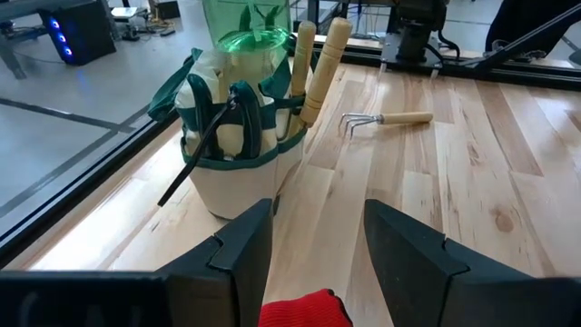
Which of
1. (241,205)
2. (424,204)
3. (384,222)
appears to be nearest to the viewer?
(384,222)

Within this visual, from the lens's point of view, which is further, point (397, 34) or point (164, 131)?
point (397, 34)

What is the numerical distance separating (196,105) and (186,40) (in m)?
3.626

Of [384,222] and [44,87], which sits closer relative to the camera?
[384,222]

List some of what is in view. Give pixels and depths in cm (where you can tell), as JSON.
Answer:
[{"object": "gardening bag", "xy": [231, 173], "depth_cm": 25.1}, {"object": "green translucent sprayer", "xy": [246, 26]}]

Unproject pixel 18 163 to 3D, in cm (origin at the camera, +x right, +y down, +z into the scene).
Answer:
(-161.2, -1.8, 171.3)

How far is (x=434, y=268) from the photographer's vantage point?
0.062m

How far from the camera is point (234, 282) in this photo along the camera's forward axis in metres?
0.061

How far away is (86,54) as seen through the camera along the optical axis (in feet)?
9.241

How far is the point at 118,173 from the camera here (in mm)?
388

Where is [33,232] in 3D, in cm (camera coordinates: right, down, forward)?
(-27.3, 7.0, 30.6)

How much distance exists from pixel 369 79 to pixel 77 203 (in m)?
0.545

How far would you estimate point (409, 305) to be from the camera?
7.4 centimetres

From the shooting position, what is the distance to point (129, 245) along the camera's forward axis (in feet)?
0.990

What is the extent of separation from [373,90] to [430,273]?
552mm

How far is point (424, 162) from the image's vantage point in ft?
1.332

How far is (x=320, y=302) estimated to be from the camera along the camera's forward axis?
200 millimetres

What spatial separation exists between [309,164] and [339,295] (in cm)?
18.4
